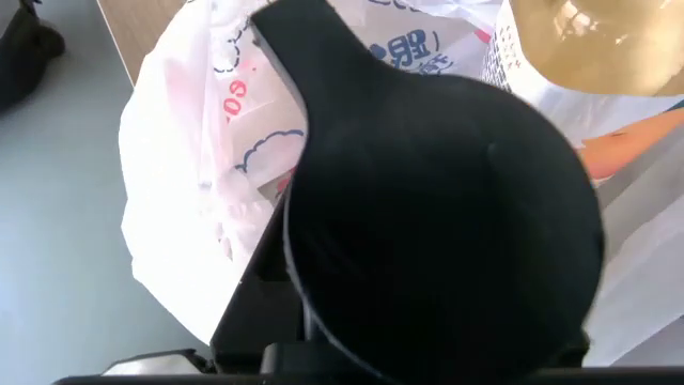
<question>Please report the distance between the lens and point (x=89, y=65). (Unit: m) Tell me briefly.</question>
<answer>The estimated depth of point (x=89, y=65) from the camera is 1.373 meters.</answer>
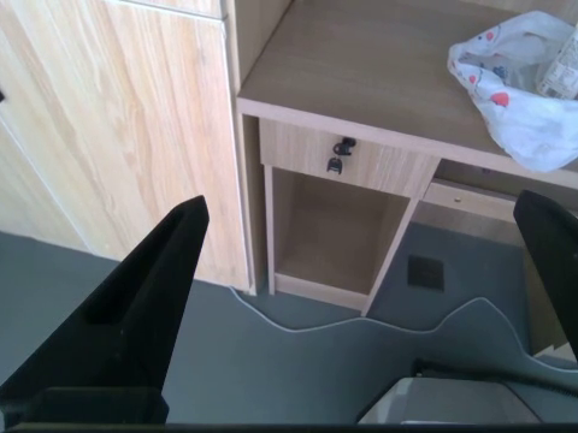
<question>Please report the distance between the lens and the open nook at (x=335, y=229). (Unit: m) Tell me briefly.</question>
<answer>The estimated depth of the open nook at (x=335, y=229) from the camera is 1.154 meters.</answer>
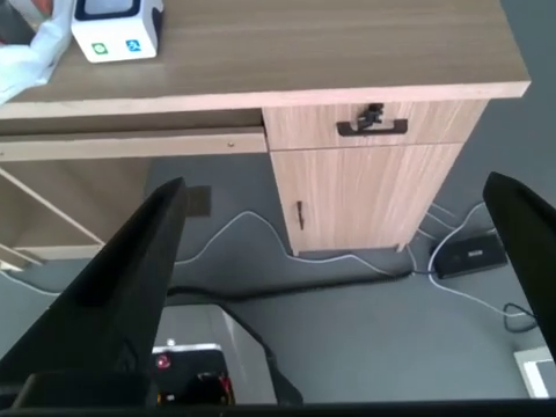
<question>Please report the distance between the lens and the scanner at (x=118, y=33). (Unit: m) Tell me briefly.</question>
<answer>The estimated depth of the scanner at (x=118, y=33) from the camera is 0.514 meters.</answer>
